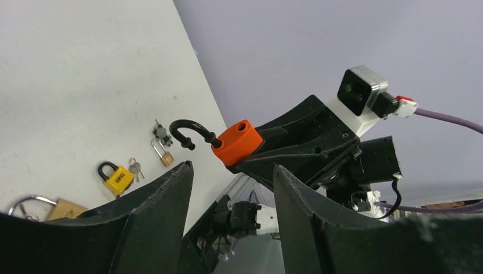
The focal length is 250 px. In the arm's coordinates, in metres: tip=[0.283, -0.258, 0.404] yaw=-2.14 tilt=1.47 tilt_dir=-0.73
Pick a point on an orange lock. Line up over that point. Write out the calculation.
Orange lock: pixel (240, 138)
Spot straight below the gripper: (2, 222)
Gap right in the image: about 0.041 m
Gap up in the image: about 0.045 m
Image right, in the arm's axes = (cos(yaw), sin(yaw)) = (cos(-2.14), sin(-2.14)) = (-0.539, -0.842)
Image up, in the arm's axes = (-sin(yaw), cos(yaw)) = (0.842, -0.539)
Move = gap right * image right + gap up * image up = 0.041 * (-0.539, -0.842) + 0.045 * (0.842, -0.539) = (0.016, -0.059) m
New position = tip + move = (0.283, -0.258) + (0.016, -0.059) = (0.299, -0.317) m
Length of the move = sqrt(0.016^2 + (-0.059)^2) = 0.061 m
Already lined up (within 0.02 m)? 0.061 >= 0.02, so no
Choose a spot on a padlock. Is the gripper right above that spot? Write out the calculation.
Padlock: pixel (118, 182)
Spot straight below the gripper: (2, 222)
Gap right in the image: about 0.134 m
Gap up in the image: about 0.092 m
Image right, in the arm's axes = (cos(yaw), sin(yaw)) = (cos(-2.14), sin(-2.14)) = (-0.539, -0.842)
Image up, in the arm's axes = (-sin(yaw), cos(yaw)) = (0.842, -0.539)
Move = gap right * image right + gap up * image up = 0.134 * (-0.539, -0.842) + 0.092 * (0.842, -0.539) = (0.005, -0.162) m
New position = tip + move = (0.283, -0.258) + (0.005, -0.162) = (0.288, -0.420) m
Length of the move = sqrt(0.005^2 + (-0.162)^2) = 0.162 m
Lined up (within 0.02 m)? 0.162 >= 0.02, so no
